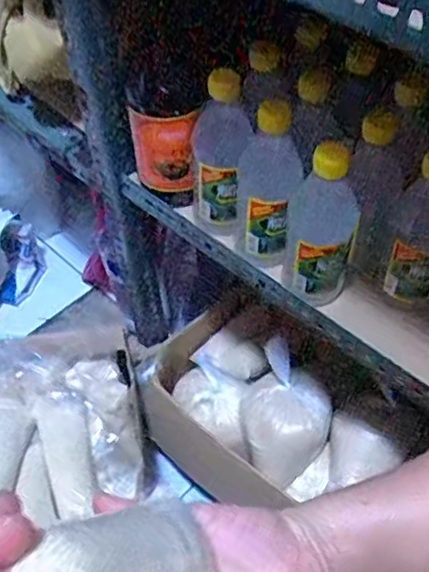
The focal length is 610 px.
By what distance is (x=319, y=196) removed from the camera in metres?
0.577

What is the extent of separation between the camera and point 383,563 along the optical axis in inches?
12.70

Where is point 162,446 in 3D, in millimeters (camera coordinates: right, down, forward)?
(-74, 227, 861)

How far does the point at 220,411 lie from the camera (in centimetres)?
81.2

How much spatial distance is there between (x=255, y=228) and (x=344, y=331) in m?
0.135

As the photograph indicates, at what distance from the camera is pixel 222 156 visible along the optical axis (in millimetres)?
599

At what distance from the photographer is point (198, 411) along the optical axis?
81.6cm

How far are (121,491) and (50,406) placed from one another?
0.142m

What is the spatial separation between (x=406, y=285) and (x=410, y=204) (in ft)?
0.274

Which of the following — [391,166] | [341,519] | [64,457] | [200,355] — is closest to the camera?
[341,519]

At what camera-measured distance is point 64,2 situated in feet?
1.956

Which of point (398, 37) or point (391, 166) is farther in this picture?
point (391, 166)

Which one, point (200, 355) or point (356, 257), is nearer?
point (356, 257)

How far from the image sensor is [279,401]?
2.496 ft

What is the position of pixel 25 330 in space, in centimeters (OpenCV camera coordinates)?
(-33.9, 8.1, 112.3)

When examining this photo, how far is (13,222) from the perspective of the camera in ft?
3.509

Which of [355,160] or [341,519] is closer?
[341,519]

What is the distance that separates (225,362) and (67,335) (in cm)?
21.7

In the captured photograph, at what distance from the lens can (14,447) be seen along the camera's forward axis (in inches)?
29.61

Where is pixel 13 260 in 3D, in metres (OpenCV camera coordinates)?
(-0.344, -0.042, 1.083)

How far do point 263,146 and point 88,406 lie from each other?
40.5cm

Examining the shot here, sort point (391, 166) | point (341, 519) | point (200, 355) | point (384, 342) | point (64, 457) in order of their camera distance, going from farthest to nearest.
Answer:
point (200, 355)
point (64, 457)
point (384, 342)
point (391, 166)
point (341, 519)

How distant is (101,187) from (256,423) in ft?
1.158
